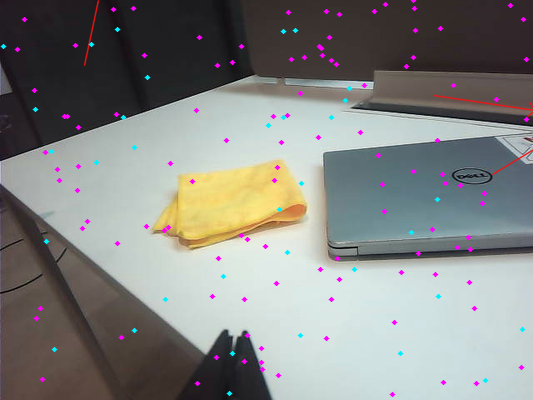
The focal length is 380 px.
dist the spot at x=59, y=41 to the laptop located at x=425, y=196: 2.135 metres
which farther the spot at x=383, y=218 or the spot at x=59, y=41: The spot at x=59, y=41
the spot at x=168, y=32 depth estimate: 2.162 metres
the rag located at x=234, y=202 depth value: 0.455 metres
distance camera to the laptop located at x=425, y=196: 0.397 metres
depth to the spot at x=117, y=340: 1.358 metres
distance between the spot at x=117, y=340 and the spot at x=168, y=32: 1.658 metres
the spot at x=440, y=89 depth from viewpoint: 0.722 metres
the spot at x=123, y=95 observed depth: 2.194 metres
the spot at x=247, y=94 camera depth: 1.006 metres
